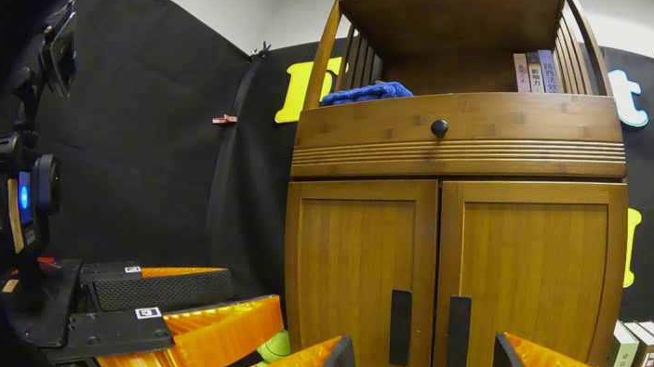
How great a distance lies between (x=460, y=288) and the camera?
0.365 meters

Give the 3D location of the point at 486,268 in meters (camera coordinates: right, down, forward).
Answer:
(0.213, 0.133, 0.352)

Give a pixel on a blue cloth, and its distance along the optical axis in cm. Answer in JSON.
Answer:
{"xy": [367, 92], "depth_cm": 57.5}

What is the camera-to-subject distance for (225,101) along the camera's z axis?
123.8 cm

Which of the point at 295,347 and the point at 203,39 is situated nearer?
the point at 295,347

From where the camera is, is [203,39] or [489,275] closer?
[489,275]

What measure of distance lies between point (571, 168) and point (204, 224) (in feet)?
3.740

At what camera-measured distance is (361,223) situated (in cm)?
46.8

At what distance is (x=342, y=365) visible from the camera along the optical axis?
0.124m

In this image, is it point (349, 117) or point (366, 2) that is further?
point (366, 2)

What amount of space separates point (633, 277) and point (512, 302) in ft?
2.555

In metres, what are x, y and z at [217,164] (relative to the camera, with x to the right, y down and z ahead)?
(-0.459, -0.090, 1.182)

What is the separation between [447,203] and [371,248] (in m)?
0.143

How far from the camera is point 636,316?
19.57 inches

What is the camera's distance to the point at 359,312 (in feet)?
1.459

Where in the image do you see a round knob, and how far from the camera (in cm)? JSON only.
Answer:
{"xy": [439, 128], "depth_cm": 41.2}

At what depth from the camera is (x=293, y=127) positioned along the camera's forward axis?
3.688 ft

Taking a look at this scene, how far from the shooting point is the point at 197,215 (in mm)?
1067

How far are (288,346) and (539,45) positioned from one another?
1163 mm
